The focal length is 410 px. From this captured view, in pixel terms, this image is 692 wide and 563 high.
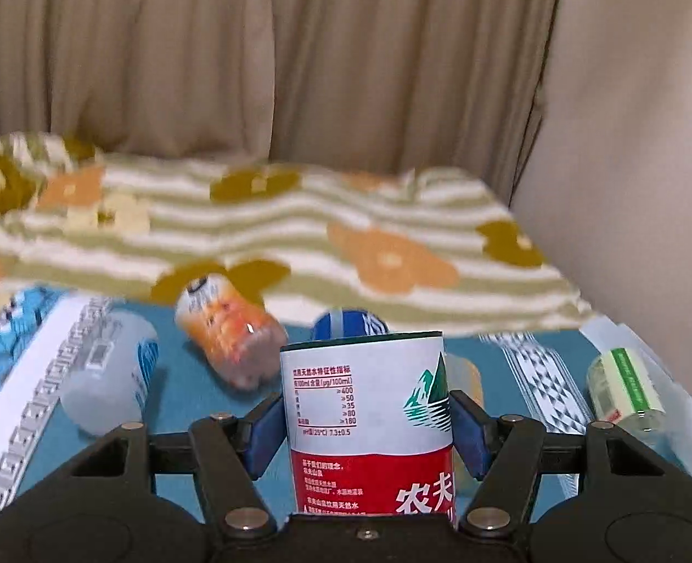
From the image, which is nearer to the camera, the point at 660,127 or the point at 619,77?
the point at 660,127

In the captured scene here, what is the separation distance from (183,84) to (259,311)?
48.39 inches

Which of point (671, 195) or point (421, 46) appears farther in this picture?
point (421, 46)

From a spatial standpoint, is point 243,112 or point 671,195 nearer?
point 671,195

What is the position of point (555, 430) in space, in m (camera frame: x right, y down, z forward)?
(0.185, 0.131, 0.313)

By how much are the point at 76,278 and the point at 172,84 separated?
2.754 feet

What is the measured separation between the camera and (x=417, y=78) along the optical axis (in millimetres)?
1239

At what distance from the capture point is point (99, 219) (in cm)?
87.4

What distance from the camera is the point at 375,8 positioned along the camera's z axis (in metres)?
1.11

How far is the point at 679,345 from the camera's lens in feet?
2.02

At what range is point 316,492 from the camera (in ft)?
0.38

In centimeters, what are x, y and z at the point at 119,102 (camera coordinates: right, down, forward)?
(-82.7, -66.0, 122.4)

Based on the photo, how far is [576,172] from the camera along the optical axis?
948 mm

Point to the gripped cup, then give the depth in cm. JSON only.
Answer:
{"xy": [369, 421], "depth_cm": 11.5}

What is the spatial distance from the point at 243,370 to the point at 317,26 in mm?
1232

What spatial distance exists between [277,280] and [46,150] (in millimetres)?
1111

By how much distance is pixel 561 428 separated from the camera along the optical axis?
0.32 metres

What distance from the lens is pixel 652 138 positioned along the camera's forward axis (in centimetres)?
67.9
